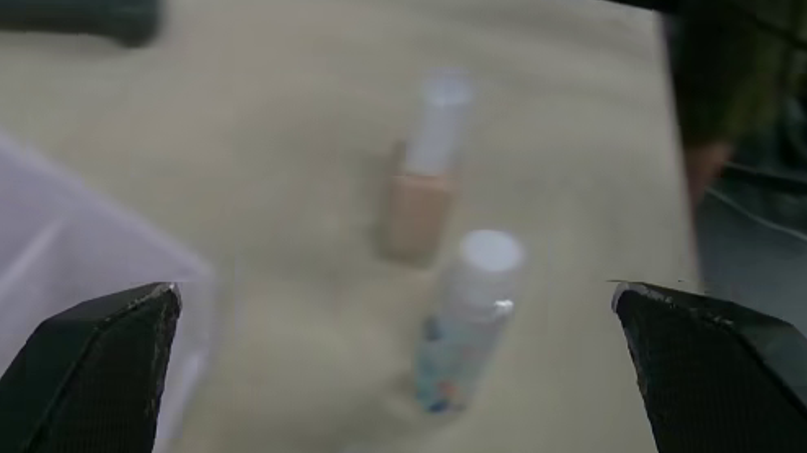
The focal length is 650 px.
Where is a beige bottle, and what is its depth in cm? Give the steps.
Location: (424, 158)
Edges: (395, 159), (453, 170)
Span in the image = √((453 − 395)² + (170 − 159)²) = 59 px
Physical span ≈ 3.0 cm
Depth = focal length × physical span / span in the image = 650 × 3.0 / 59 = 33.1 cm
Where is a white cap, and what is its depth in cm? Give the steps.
Location: (489, 263)
Edges: (476, 305), (499, 232)
Span in the image = √((499 − 476)² + (305 − 232)²) = 77 px
Physical span ≈ 2.9 cm
Depth = focal length × physical span / span in the image = 650 × 2.9 / 77 = 24.5 cm
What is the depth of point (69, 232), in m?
0.26
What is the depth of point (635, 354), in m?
0.10
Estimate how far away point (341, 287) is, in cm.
34.9
